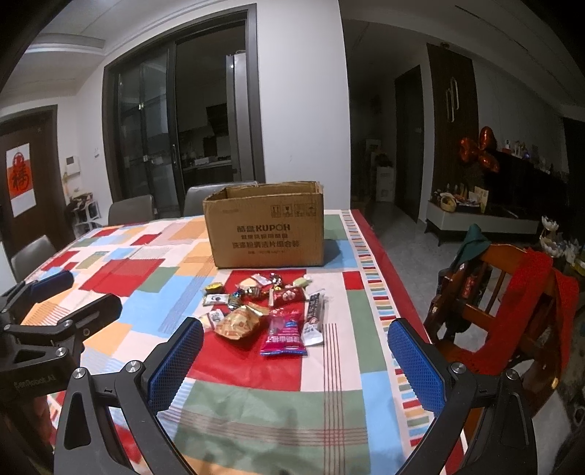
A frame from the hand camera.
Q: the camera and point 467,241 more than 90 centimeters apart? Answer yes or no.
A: No.
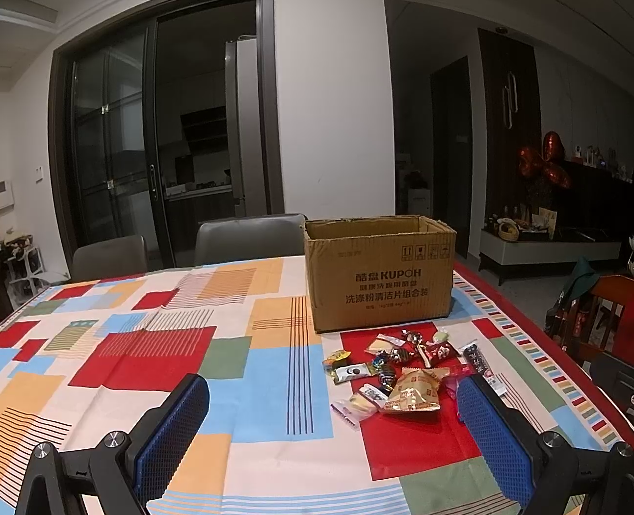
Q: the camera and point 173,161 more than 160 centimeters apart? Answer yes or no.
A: Yes.
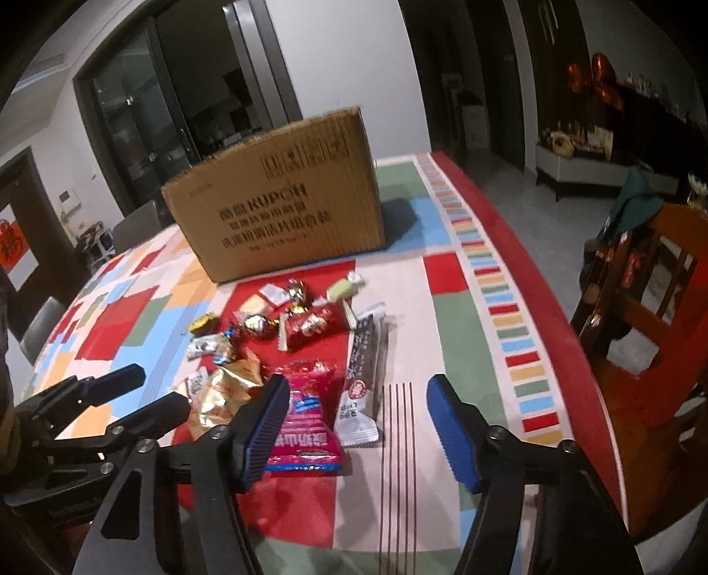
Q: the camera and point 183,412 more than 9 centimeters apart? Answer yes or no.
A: Yes.
